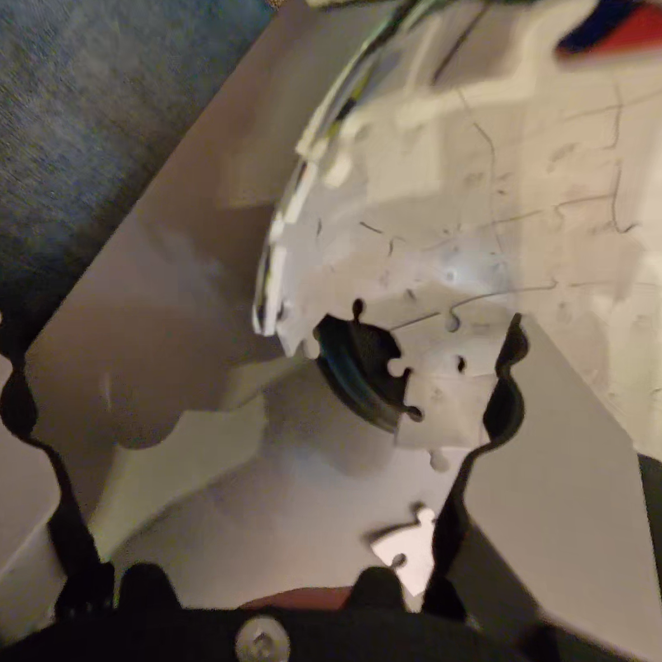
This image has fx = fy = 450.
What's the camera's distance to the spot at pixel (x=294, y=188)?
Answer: 7 centimetres
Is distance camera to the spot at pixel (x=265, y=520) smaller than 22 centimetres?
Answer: yes
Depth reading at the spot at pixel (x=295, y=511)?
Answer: 16 centimetres
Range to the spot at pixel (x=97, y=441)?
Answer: 14 centimetres
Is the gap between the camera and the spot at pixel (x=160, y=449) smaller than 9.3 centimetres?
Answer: no
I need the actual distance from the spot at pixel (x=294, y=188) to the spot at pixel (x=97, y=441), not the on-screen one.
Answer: 12 centimetres
